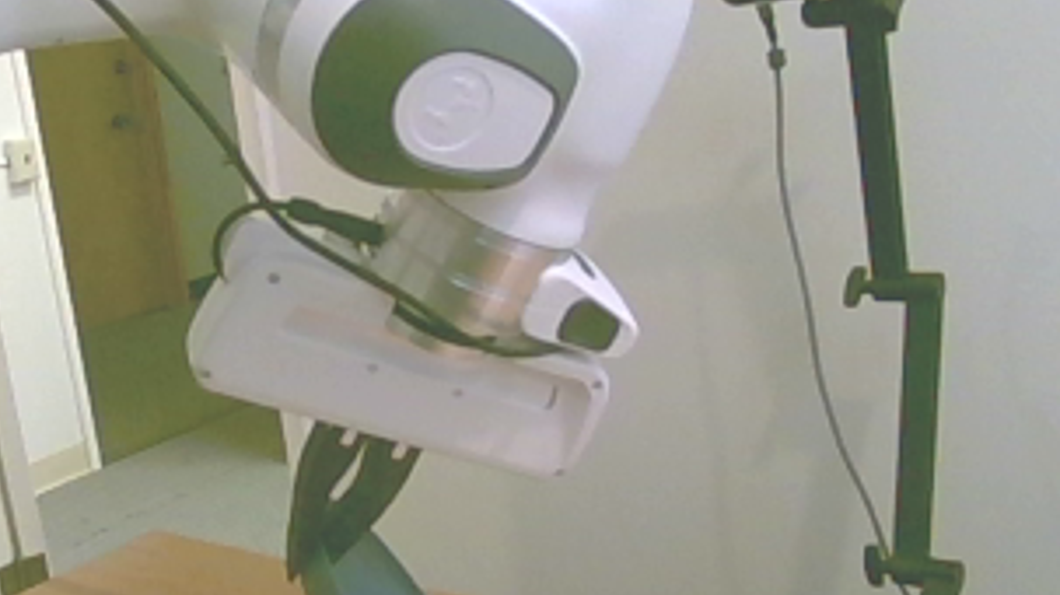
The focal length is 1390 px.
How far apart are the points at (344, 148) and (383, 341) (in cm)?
13.8
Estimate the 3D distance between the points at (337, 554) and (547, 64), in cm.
28.4
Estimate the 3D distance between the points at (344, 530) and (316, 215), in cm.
16.9
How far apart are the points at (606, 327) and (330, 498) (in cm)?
15.8
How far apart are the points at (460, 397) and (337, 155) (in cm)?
17.2
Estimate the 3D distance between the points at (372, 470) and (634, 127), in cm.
20.7
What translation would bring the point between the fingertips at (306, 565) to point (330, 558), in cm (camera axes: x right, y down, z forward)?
1.3, -0.5, -1.3
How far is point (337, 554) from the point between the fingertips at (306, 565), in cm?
2.3
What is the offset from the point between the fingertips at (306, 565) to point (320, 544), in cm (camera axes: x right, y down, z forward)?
0.8, -1.3, -1.9
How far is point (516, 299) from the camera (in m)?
0.597
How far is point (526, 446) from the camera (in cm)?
67.0
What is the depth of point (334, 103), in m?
0.497
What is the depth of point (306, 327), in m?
0.617
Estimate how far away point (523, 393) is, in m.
0.657
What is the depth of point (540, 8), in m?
0.520
